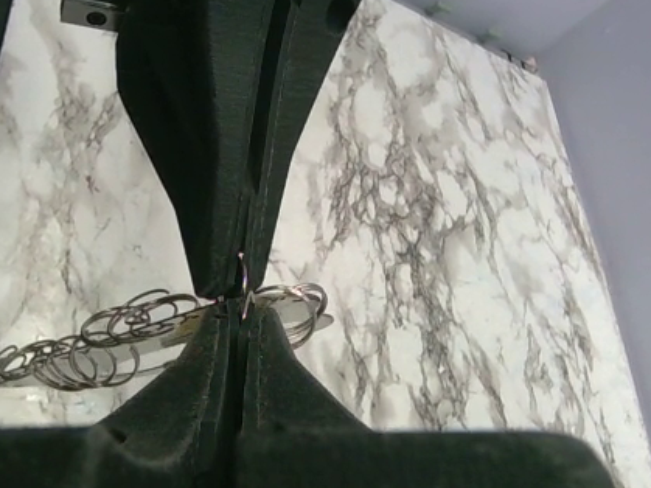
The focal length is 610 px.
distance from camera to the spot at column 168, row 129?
That's 17.5 centimeters.

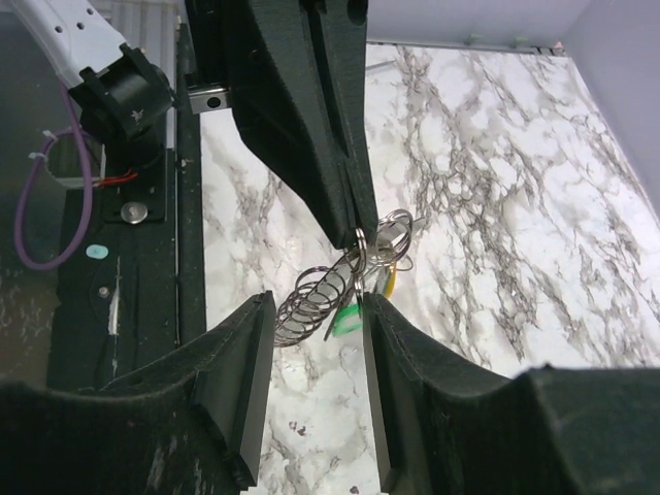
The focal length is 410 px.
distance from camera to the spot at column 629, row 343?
That's 54.8 centimeters.

